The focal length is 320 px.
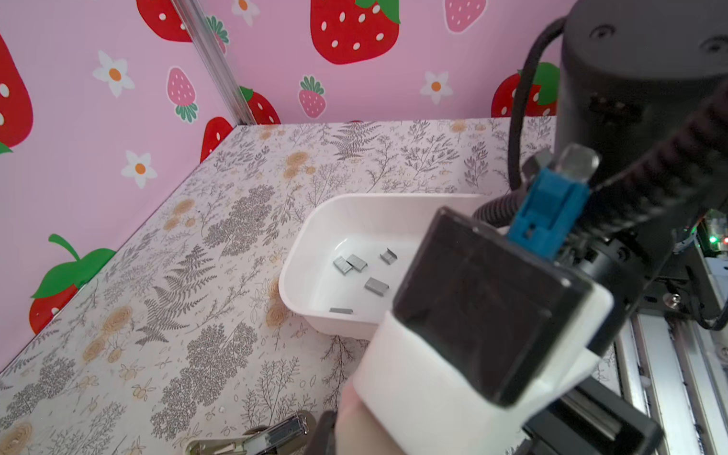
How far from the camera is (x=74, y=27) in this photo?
20.90 inches

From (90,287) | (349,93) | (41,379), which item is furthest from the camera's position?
(349,93)

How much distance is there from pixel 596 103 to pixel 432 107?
1.965 ft

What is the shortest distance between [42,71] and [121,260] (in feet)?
0.905

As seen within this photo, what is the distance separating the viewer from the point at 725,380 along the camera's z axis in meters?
0.245

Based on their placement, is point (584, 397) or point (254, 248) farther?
point (254, 248)

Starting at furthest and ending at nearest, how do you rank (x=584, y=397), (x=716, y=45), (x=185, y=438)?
(x=185, y=438), (x=584, y=397), (x=716, y=45)

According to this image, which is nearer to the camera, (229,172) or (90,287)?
(90,287)

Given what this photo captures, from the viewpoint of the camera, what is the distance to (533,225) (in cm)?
6.8

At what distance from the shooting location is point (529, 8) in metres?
0.497

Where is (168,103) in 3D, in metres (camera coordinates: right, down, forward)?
(-0.387, -0.229, 0.671)

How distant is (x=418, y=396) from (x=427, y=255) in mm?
26

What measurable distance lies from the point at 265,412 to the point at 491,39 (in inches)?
23.83

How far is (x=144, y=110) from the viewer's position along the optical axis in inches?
24.84

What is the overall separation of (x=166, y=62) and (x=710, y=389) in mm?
898

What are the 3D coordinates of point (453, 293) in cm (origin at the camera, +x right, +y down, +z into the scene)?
(1.7, 1.2, 5.9)

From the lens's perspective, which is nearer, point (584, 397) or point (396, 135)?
point (584, 397)

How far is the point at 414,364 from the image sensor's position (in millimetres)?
61

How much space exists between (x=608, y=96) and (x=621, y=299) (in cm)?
8.4

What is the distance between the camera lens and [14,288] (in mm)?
474

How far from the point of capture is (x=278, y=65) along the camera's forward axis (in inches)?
28.07

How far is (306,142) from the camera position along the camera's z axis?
25.99 inches

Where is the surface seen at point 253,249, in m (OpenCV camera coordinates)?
(-0.163, 0.033, 0.483)
